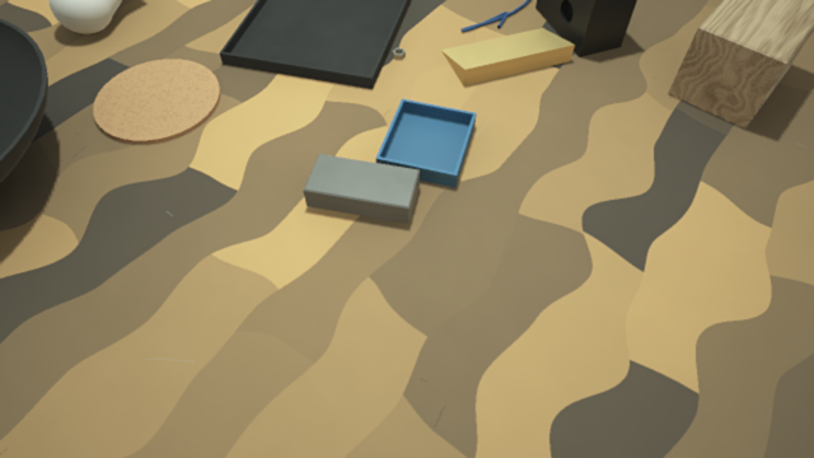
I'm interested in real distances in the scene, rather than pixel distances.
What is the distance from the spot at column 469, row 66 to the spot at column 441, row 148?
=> 0.082 m
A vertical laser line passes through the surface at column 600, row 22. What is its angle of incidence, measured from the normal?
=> 90 deg
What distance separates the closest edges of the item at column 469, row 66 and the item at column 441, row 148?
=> 0.043 m
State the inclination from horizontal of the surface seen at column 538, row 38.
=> 18 deg
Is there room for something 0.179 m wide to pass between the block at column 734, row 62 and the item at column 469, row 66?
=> No
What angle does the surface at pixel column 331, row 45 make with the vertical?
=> 90 deg
